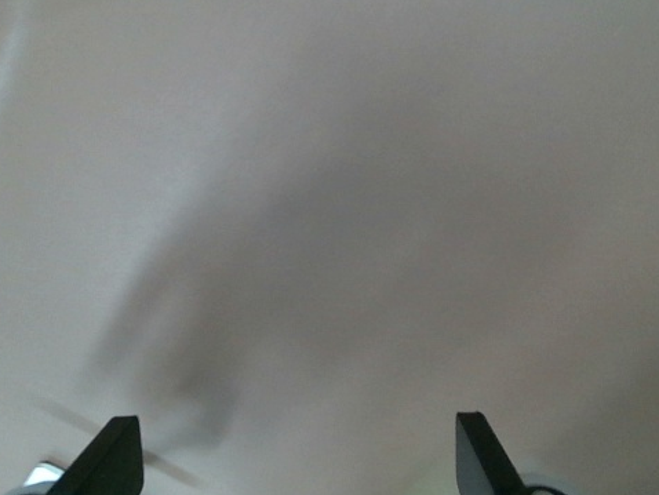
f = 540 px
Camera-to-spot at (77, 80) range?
48.6cm.
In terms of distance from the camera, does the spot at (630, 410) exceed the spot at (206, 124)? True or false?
True.
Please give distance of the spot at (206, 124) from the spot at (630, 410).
55.9cm.
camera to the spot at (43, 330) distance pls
63.4cm.
